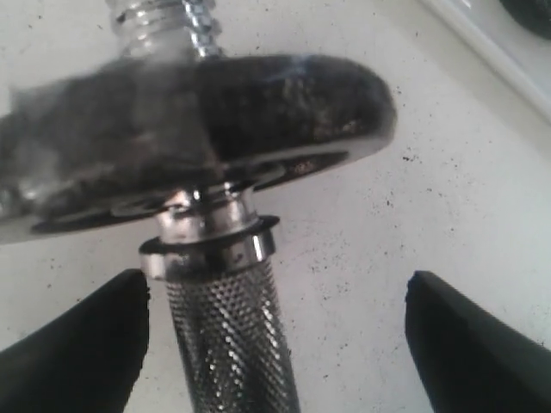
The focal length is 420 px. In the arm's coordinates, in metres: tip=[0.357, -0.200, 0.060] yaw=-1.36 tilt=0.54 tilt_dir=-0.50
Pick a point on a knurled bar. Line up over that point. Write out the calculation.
Knurled bar: pixel (233, 345)
Where the gripper would land: (243, 279)
Offset right in the image: about -0.022 m
Offset up in the image: about -0.001 m
Image right, in the arm's axes = (cos(yaw), sin(yaw)) = (cos(-1.36), sin(-1.36)) = (0.209, -0.978)
Image up, in the arm's axes = (-sin(yaw), cos(yaw)) = (0.978, 0.209)
Move = offset right * image right + offset up * image up = -0.022 * (0.209, -0.978) + (-0.001) * (0.978, 0.209) = (-0.006, 0.021) m
Goal = tip + move = (0.357, -0.200) + (-0.006, 0.021) = (0.351, -0.179) m
Length of the move = sqrt((-0.006)^2 + 0.021^2) = 0.022 m
Lined up to begin with (within 0.02 m)? 0.022 >= 0.02, so no
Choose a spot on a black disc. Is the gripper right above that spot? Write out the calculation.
Black disc: pixel (259, 103)
Where the gripper would land: (243, 279)
Offset right in the image: about -0.027 m (measured parallel to the ground, though from here the point appears right of the landing spot)
Offset up in the image: about 0.041 m
Image right, in the arm's axes = (cos(yaw), sin(yaw)) = (cos(-1.36), sin(-1.36)) = (0.209, -0.978)
Image up, in the arm's axes = (-sin(yaw), cos(yaw)) = (0.978, 0.209)
Move = offset right * image right + offset up * image up = -0.027 * (0.209, -0.978) + 0.041 * (0.978, 0.209) = (0.034, 0.035) m
Goal = tip + move = (0.357, -0.200) + (0.034, 0.035) = (0.391, -0.165) m
Length of the move = sqrt(0.034^2 + 0.035^2) = 0.049 m
Lined up (within 0.02 m)? 0.049 >= 0.02, so no
